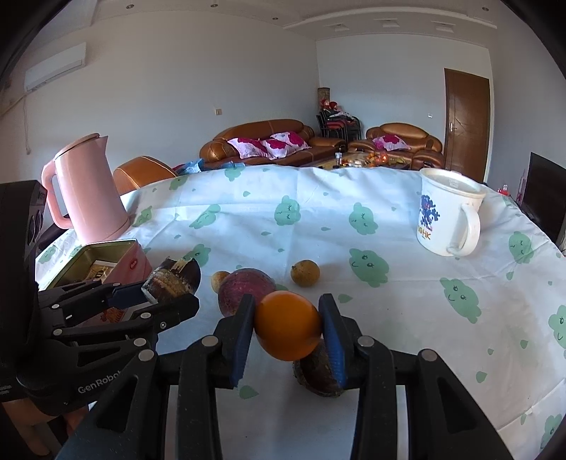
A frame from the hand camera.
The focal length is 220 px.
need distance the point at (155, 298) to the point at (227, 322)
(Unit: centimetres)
approx 7.6 cm

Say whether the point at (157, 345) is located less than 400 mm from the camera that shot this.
yep

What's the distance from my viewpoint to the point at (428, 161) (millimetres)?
The depth is 2431 mm.

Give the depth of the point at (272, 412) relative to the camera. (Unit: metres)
Around 0.115 m.

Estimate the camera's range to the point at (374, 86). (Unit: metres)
Depth: 3.014 m.

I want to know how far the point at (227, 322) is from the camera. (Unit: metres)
It's roughly 0.091 m from the lens.

